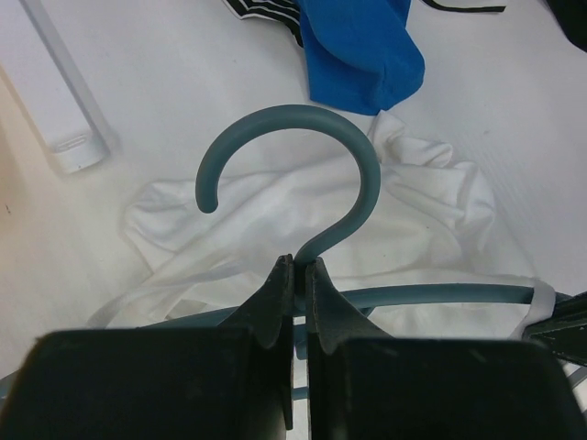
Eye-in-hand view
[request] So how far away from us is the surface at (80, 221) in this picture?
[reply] The camera is 24 cm from the surface at (80, 221).
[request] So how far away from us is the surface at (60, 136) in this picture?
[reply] The camera is 23 cm from the surface at (60, 136).
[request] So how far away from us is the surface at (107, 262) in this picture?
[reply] The camera is 24 cm from the surface at (107, 262).
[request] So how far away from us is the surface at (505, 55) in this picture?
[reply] The camera is 33 cm from the surface at (505, 55).
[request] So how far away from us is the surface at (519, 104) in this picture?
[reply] The camera is 32 cm from the surface at (519, 104).
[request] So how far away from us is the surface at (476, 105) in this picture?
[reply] The camera is 32 cm from the surface at (476, 105).
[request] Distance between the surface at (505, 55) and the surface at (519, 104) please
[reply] ~5 cm
